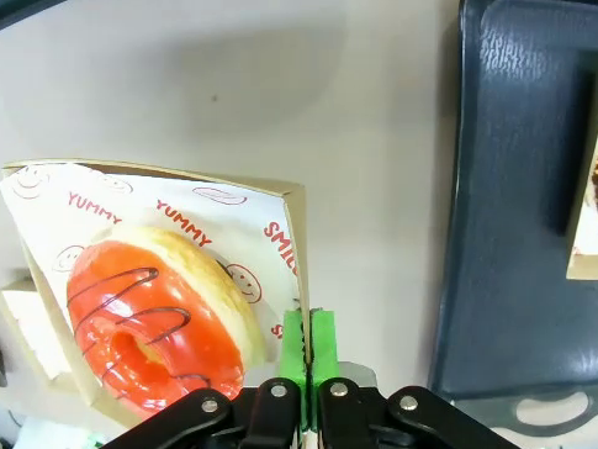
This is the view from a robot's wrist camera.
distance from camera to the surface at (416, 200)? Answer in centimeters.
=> 29.2 centimeters
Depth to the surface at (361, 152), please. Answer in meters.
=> 0.279 meters
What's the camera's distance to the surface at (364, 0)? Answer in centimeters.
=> 23.1 centimeters
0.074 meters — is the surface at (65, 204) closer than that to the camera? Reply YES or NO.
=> NO
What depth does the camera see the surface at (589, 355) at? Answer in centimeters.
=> 34.7 centimeters
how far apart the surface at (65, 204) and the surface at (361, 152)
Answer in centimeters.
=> 18.7 centimeters
